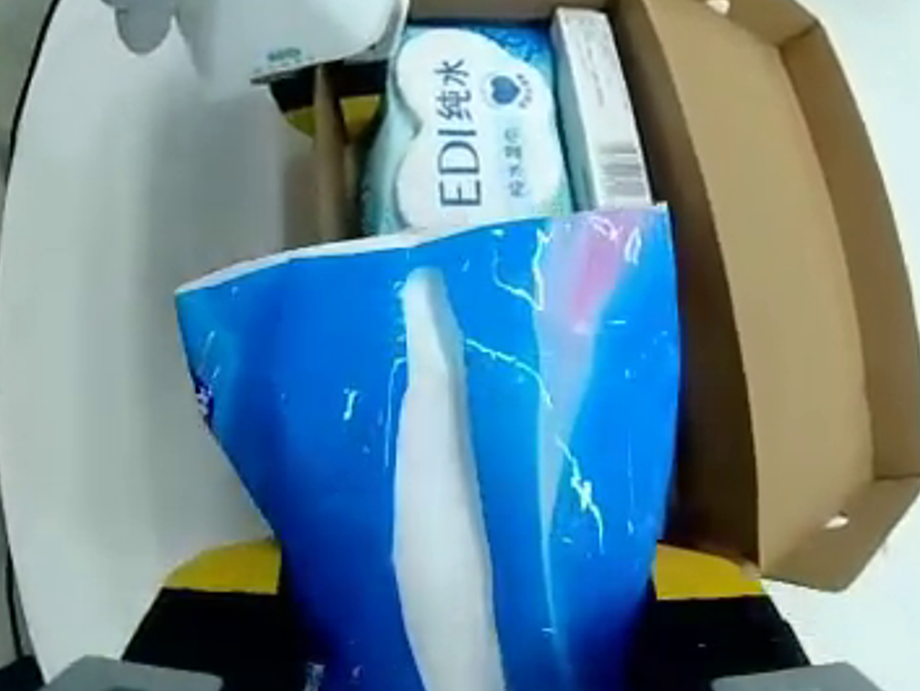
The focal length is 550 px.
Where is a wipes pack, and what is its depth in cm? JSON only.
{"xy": [470, 131], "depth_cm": 23.2}
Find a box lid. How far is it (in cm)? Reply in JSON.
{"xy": [840, 316], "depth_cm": 25.8}
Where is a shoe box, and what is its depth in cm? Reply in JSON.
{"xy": [744, 186], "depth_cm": 22.6}
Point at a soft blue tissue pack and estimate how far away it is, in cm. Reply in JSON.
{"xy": [449, 499], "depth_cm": 7.5}
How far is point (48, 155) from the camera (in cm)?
27.1
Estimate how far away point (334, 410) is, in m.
0.078
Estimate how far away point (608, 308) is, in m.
0.079
